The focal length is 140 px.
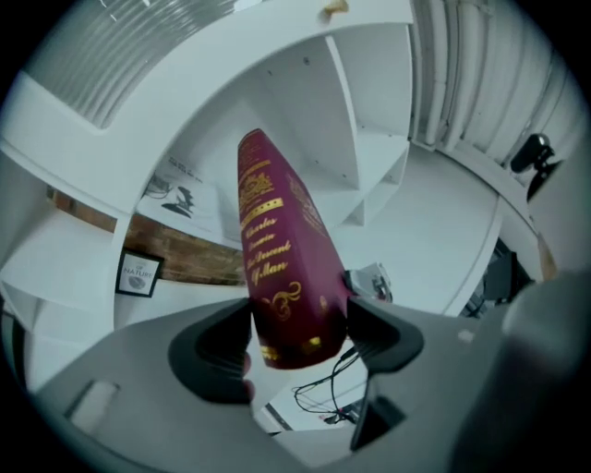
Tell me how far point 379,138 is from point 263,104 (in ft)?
1.445

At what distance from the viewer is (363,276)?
0.187 metres

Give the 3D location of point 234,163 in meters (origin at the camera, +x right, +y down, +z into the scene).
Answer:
(-0.185, -0.200, 0.362)

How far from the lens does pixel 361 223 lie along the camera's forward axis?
0.637m

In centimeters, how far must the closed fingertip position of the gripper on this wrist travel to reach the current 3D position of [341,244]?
59.7

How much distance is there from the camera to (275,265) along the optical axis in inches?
4.04

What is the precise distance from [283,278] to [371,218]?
2.247 feet

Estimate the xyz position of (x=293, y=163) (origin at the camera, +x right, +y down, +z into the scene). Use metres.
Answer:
(-0.016, -0.256, 0.488)

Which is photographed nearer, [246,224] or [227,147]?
[246,224]

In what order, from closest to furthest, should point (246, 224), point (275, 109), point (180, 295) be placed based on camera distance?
point (246, 224) < point (275, 109) < point (180, 295)

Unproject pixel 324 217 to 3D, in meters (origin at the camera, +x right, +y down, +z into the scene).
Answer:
(0.086, -0.045, 0.437)

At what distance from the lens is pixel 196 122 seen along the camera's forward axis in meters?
0.233

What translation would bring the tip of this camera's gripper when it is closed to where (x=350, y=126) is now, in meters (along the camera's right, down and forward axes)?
(0.095, -0.259, 0.113)

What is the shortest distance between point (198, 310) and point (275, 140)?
1.530 feet

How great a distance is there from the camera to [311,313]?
0.293 feet

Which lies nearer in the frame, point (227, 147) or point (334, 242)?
point (227, 147)

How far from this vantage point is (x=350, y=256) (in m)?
0.903

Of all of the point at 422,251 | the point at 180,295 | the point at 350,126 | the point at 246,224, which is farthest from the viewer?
the point at 422,251

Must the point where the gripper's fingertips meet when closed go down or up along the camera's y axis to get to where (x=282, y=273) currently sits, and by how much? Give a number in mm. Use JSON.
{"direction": "up", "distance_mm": 22}

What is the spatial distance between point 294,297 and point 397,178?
79.2cm

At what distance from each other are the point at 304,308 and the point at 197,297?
74.6cm

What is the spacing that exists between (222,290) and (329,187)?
742mm

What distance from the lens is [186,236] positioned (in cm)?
46.1

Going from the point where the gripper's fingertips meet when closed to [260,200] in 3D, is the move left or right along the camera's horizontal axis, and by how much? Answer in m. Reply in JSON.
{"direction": "left", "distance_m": 0.041}

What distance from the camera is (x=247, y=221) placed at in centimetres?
12.2

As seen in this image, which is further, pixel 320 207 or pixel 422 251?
pixel 422 251

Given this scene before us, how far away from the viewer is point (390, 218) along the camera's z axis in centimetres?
87.5
